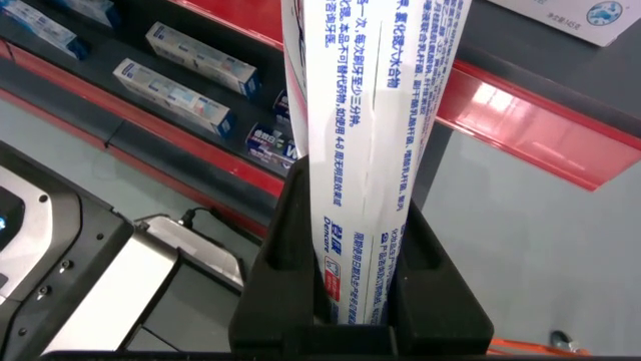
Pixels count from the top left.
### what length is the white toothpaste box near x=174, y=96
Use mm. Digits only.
243

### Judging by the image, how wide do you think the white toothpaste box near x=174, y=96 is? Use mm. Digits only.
50

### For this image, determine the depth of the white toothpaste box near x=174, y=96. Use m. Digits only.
0.604

